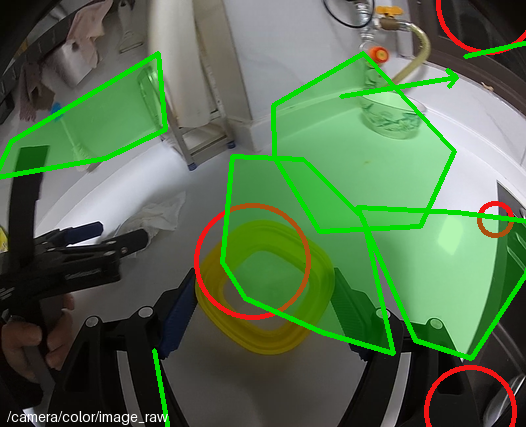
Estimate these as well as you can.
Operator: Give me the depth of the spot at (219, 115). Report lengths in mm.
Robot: 253
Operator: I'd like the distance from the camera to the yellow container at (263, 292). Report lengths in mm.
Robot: 142
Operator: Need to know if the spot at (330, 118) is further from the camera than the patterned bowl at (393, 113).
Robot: Yes
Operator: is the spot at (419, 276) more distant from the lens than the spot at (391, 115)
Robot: No
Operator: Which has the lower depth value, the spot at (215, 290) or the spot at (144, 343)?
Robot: spot at (144, 343)
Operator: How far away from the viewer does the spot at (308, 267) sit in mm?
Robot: 117
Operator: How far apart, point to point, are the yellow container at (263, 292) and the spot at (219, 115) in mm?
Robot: 240
